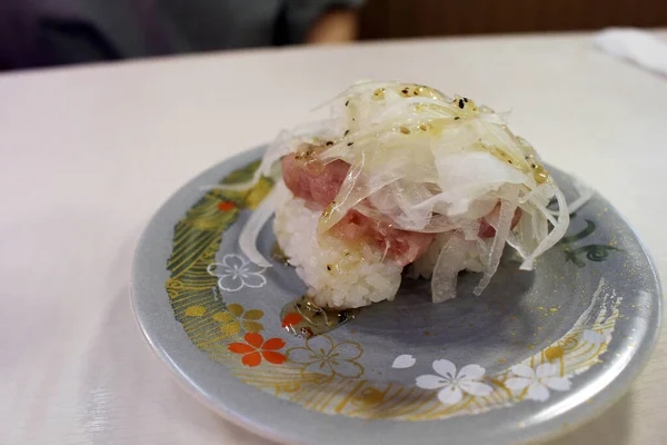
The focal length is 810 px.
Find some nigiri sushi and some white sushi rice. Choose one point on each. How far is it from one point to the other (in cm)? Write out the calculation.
Nigiri sushi: at (405, 196), depth ≈ 20.9 cm
White sushi rice: at (332, 261), depth ≈ 21.1 cm
Difference in the image plane ≈ 2.5 cm
Depth difference = 21.1 - 20.9 = 0.2 cm
Total distance = sqrt(difference in the image plane^2 + depth difference^2) = sqrt(2.5^2 + 0.2^2) = 2.5 cm
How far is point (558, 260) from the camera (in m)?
0.22
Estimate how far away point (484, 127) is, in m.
0.21
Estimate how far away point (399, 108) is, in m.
0.22
